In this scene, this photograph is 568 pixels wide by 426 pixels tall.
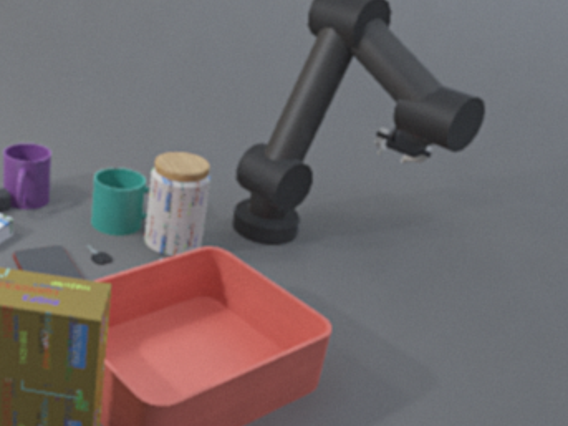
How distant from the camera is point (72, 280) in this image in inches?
23.83

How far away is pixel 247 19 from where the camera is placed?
2645mm

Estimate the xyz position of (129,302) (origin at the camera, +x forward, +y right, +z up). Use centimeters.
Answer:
(88.6, -19.0, -11.3)

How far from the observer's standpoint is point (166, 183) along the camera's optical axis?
1.01 m

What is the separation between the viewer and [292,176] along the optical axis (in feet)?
3.65

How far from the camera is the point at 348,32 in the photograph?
107.4 centimetres

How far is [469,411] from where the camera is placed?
2.925 ft

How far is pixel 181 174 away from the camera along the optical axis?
1.00 meters

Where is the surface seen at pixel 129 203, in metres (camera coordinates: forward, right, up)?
(1.071, -0.231, 0.015)

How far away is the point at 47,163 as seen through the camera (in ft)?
3.60

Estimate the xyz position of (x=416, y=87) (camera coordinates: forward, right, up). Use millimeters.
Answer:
(1067, 176, 175)

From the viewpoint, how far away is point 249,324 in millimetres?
947
